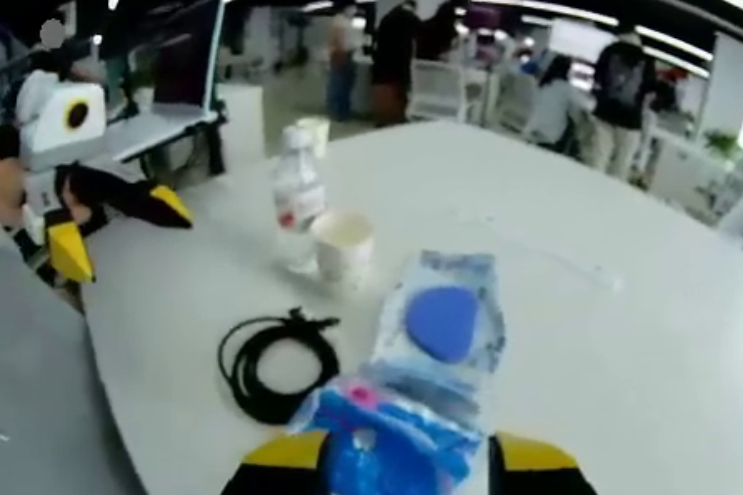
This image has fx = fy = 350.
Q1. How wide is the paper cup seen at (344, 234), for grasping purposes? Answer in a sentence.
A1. The physical width of the paper cup seen at (344, 234) comes out to 0.056 metres.

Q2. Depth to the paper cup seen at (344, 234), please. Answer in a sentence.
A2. Looking through the camera, the paper cup seen at (344, 234) is about 0.365 metres away.

